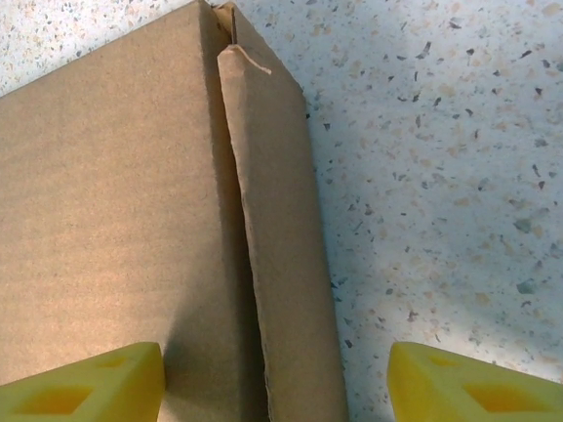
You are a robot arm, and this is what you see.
the paper box seen at (93, 205) left/right of gripper: left
remaining stroke from the fingertips to the paper box seen at (93, 205): 1.3 inches
Cam view up-or-down from the gripper's centerline for the paper box seen at (93, 205): up
